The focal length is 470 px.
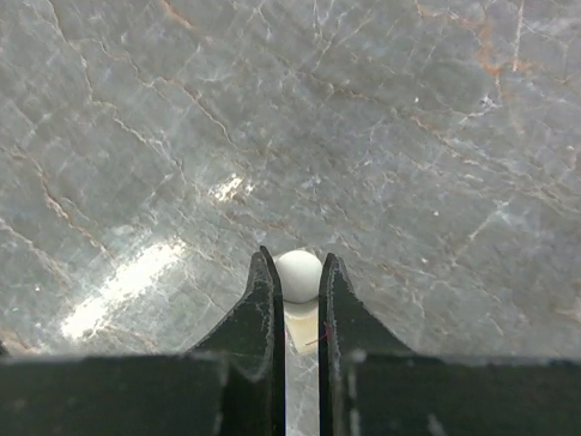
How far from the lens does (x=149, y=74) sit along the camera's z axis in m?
0.263

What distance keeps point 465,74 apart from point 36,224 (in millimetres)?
248

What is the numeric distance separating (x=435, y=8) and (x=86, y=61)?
20.0 cm

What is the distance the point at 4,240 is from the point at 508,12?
1.003ft

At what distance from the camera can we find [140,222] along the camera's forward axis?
0.254 m

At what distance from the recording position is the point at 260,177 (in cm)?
25.3

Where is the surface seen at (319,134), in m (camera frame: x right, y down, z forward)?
(0.016, -0.045, 0.254)

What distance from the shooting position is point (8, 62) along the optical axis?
269mm

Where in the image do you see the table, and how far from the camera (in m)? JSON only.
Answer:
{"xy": [128, 288], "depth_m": 0.250}

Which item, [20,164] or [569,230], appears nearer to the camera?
[569,230]

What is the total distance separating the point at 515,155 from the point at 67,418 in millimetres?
258

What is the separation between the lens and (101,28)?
0.268 meters

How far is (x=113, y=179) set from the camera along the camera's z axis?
25.8 centimetres

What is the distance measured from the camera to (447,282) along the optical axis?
0.792 feet

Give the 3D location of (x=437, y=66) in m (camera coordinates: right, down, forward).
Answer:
(0.082, -0.084, 0.254)

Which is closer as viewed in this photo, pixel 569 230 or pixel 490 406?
pixel 490 406

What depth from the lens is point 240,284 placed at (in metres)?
0.247
